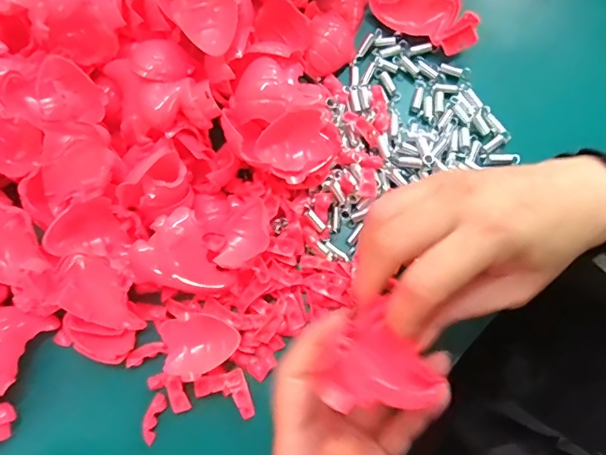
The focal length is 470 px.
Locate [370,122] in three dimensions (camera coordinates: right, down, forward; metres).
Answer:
(0.046, -0.072, 0.319)

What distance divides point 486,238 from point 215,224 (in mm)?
171

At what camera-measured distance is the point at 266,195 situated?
30.7cm

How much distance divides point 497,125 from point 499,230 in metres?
0.15

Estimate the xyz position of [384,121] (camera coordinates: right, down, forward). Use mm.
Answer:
(56, -74, 323)

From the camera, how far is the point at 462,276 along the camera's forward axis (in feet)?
0.67

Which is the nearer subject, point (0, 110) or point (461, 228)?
point (461, 228)

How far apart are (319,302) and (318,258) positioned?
0.03 m

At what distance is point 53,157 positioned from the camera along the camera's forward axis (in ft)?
0.96

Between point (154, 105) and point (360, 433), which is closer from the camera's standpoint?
point (360, 433)

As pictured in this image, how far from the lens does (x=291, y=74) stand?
0.31 m

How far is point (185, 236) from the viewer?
27.9cm

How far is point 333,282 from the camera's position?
301 mm

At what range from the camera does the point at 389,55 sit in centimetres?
34.3

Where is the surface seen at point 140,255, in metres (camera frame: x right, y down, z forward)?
(-0.096, 0.017, 0.276)

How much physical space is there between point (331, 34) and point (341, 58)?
0.71 inches

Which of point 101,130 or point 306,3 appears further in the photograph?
point 306,3

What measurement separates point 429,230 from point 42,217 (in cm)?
23.9

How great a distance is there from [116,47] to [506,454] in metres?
0.33

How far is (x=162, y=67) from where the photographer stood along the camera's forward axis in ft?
0.93

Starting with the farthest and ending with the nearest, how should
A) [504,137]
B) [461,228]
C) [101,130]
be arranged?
[504,137], [101,130], [461,228]

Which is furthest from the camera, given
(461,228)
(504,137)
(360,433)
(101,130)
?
(504,137)

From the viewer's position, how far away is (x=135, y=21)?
0.975ft
